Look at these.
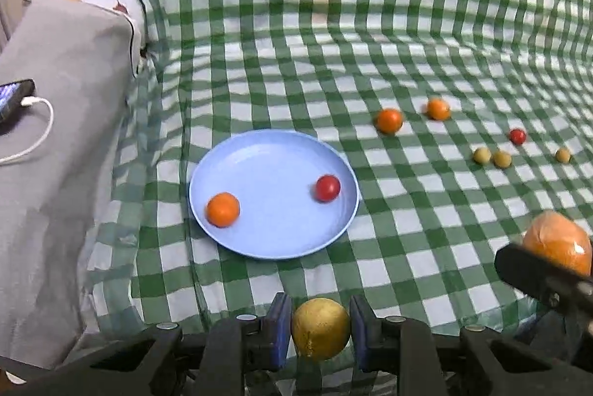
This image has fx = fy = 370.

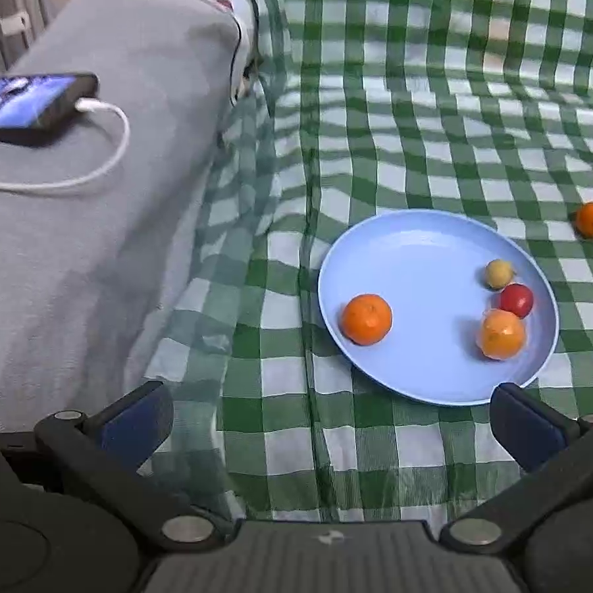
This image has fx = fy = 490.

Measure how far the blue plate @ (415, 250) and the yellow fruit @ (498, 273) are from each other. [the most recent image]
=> Approximately 7.6 centimetres
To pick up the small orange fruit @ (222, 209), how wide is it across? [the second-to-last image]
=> Approximately 3.7 centimetres
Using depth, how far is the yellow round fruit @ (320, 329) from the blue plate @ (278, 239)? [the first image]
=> Approximately 27.5 centimetres
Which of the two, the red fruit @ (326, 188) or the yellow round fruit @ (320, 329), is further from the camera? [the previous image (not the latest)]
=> The red fruit
